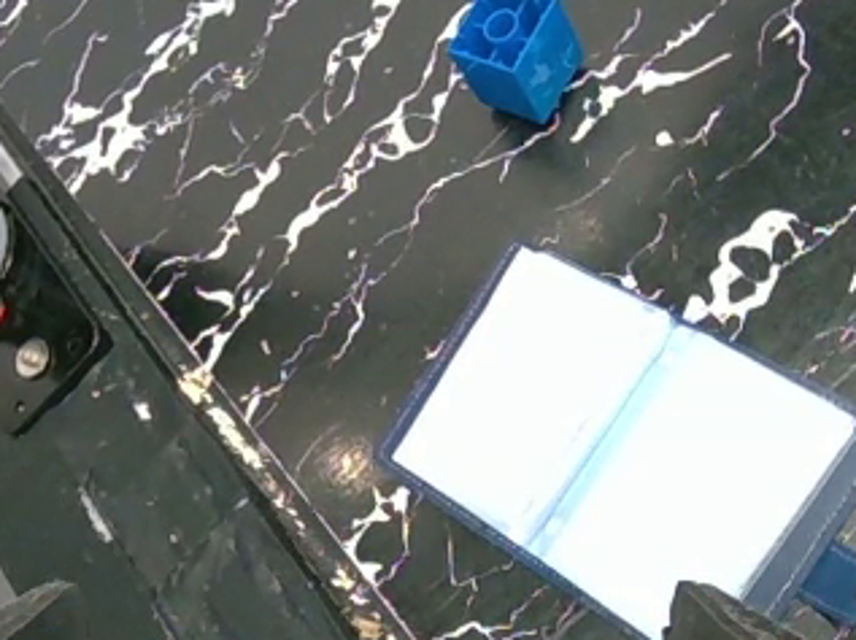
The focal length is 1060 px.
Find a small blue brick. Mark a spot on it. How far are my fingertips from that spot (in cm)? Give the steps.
Where the fingertips would meet: at (374, 611), depth ≈ 14.9 cm
Small blue brick: at (519, 52), depth ≈ 39.4 cm
Ahead = object depth − fingertip depth = 39.4 − 14.9 = 24.5 cm
Right of the fingertips ≈ 5.2 cm
Down from the fingertips ≈ -17.5 cm
Distance = √(ahead² + right² + down²) = √(24.5² + 5.2² + (-17.5)²) = 30.6 cm
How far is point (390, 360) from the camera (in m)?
0.428
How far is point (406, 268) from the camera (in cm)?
43.5
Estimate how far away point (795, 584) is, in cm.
33.9
